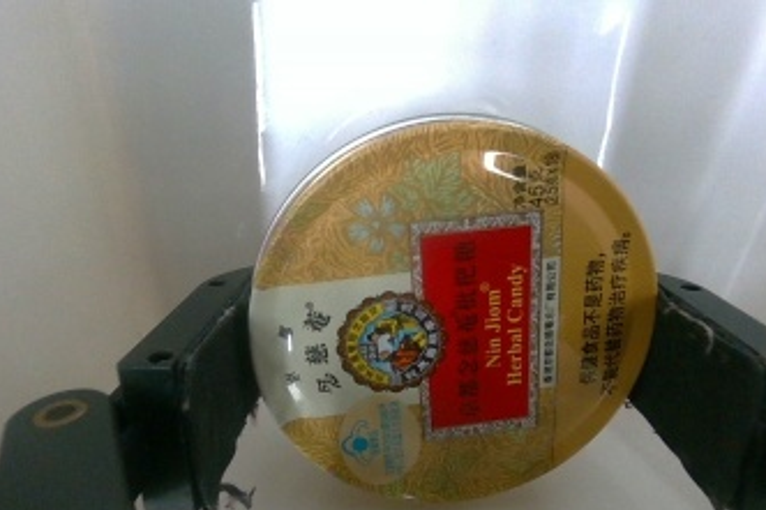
| lens-to-round gold candy tin at pixel (453,289) distance | 7.9 cm |
| width (the round gold candy tin at pixel (453,289)) | 6.7 cm |
